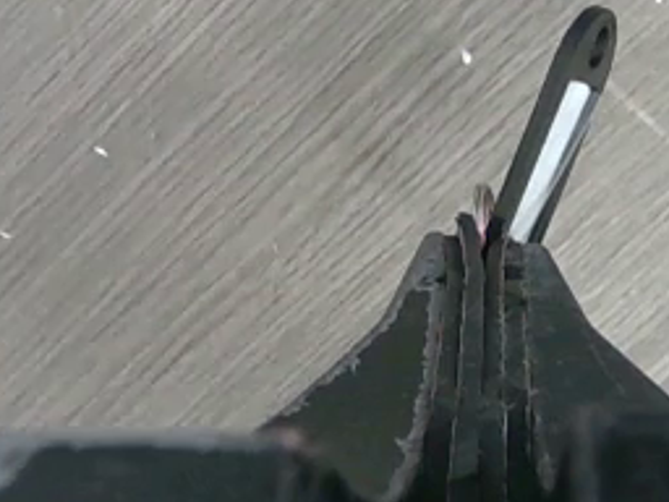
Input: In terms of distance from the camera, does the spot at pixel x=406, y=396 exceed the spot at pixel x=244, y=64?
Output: no
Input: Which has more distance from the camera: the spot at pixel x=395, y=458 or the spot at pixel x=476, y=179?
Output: spot at pixel x=476, y=179
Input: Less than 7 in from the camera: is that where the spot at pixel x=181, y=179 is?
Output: no
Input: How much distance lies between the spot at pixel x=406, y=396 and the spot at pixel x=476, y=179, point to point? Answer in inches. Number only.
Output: 6.9
